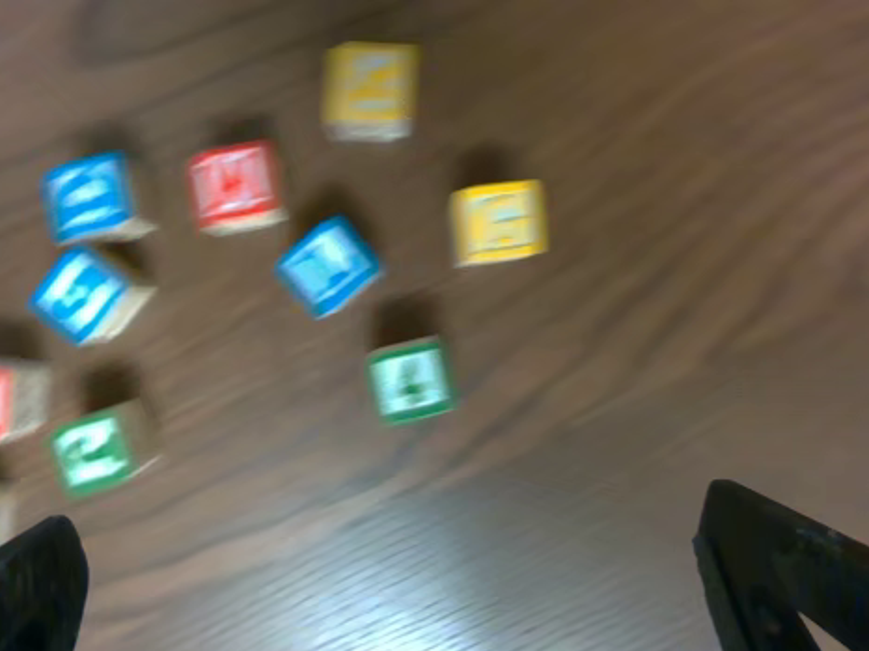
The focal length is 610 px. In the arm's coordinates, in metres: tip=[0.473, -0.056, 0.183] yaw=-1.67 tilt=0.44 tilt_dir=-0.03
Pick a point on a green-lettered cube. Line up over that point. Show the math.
Green-lettered cube: pixel (409, 372)
Going straight down, the gripper lands at: (386, 422)
Error right in the picture ~ 0.009 m
Error up in the picture ~ 0.021 m
Picture right, in the arm's axes = (cos(yaw), sin(yaw)) = (cos(-1.67), sin(-1.67)) = (-0.099, -0.995)
Picture up, in the arm's axes = (-sin(yaw), cos(yaw)) = (0.995, -0.099)
Move = error right * picture right + error up * picture up = 0.009 * (-0.099, -0.995) + 0.021 * (0.995, -0.099) = (0.020, -0.011) m
Goal = tip + move = (0.473, -0.056) + (0.020, -0.011) = (0.493, -0.067) m
Distance to move = sqrt(0.020**2 + (-0.011)**2) = 0.023 m
Lined up before the move (within 0.02 m)? 0.023 >= 0.02, so no
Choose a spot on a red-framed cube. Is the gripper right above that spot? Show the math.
Red-framed cube: pixel (232, 170)
Going straight down, the gripper lands at: (386, 422)
Error right in the picture ~ -0.066 m
Error up in the picture ~ 0.105 m
Picture right, in the arm's axes = (cos(yaw), sin(yaw)) = (cos(-1.67), sin(-1.67)) = (-0.099, -0.995)
Picture up, in the arm's axes = (-sin(yaw), cos(yaw)) = (0.995, -0.099)
Move = error right * picture right + error up * picture up = -0.066 * (-0.099, -0.995) + 0.105 * (0.995, -0.099) = (0.111, 0.055) m
Goal = tip + move = (0.473, -0.056) + (0.111, 0.055) = (0.584, -0.001) m
Distance to move = sqrt(0.111**2 + 0.055**2) = 0.124 m
Lined up (within 0.02 m)? 0.124 >= 0.02, so no
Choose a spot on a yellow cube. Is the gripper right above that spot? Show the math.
Yellow cube: pixel (500, 232)
Going straight down, the gripper lands at: (386, 422)
Error right in the picture ~ 0.046 m
Error up in the picture ~ 0.080 m
Picture right, in the arm's axes = (cos(yaw), sin(yaw)) = (cos(-1.67), sin(-1.67)) = (-0.099, -0.995)
Picture up, in the arm's axes = (-sin(yaw), cos(yaw)) = (0.995, -0.099)
Move = error right * picture right + error up * picture up = 0.046 * (-0.099, -0.995) + 0.080 * (0.995, -0.099) = (0.075, -0.054) m
Goal = tip + move = (0.473, -0.056) + (0.075, -0.054) = (0.548, -0.110) m
Distance to move = sqrt(0.075**2 + (-0.054)**2) = 0.092 m
Lined up (within 0.02 m)? 0.092 >= 0.02, so no
